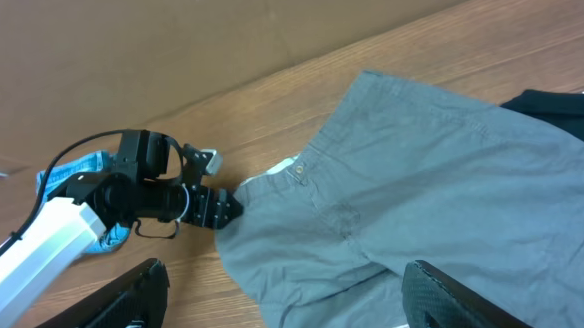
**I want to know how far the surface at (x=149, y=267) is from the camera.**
8.5 cm

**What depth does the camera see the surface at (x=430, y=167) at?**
53.0 cm

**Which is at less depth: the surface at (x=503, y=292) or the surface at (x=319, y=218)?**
The surface at (x=503, y=292)

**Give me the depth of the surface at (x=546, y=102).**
51.5 cm

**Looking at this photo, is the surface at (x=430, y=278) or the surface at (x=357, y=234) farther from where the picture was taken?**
The surface at (x=357, y=234)

